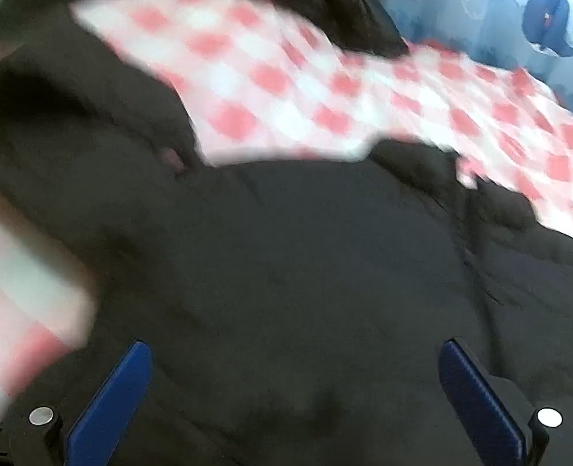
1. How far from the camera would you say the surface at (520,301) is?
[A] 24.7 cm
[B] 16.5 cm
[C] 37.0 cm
[A]
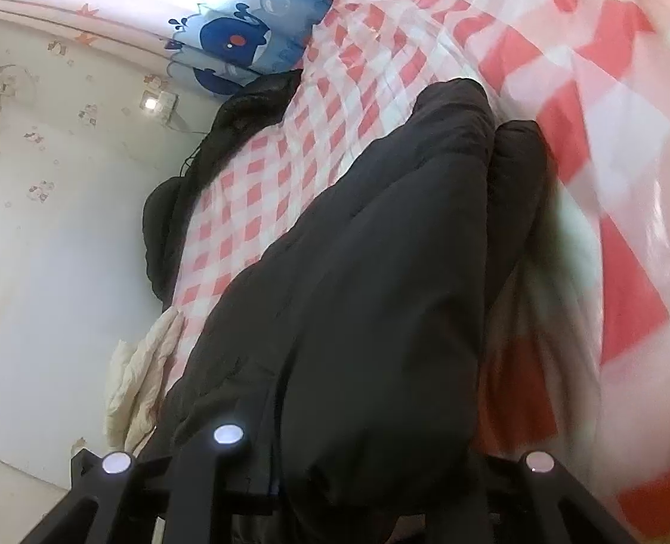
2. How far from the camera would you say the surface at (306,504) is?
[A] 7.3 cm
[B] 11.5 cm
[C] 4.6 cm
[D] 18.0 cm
[A]
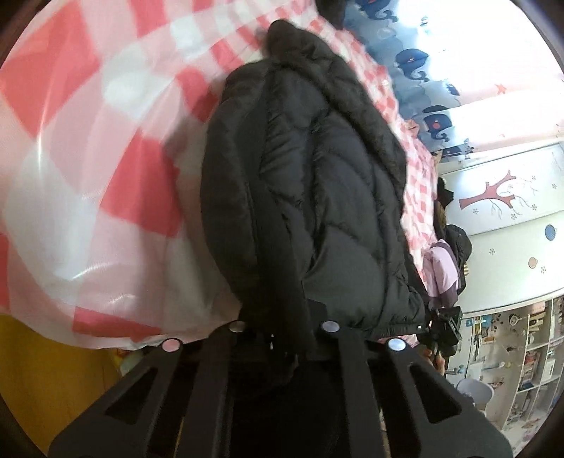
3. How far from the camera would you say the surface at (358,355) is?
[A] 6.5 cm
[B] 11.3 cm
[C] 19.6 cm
[A]
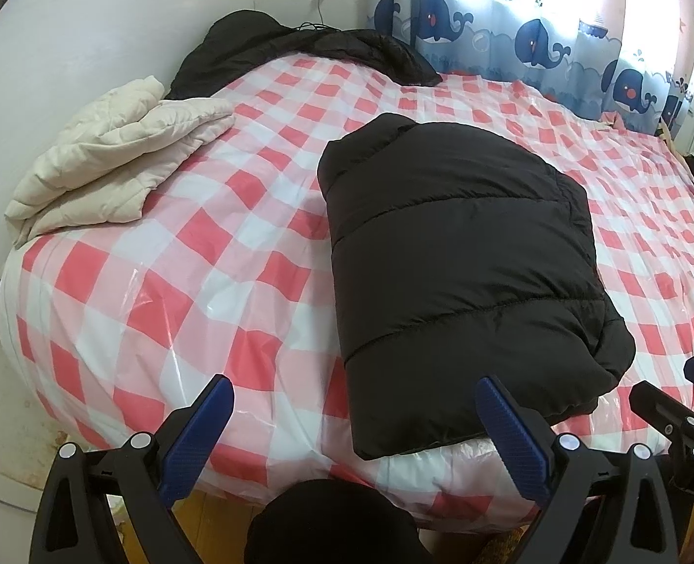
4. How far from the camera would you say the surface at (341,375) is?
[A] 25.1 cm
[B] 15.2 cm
[A]
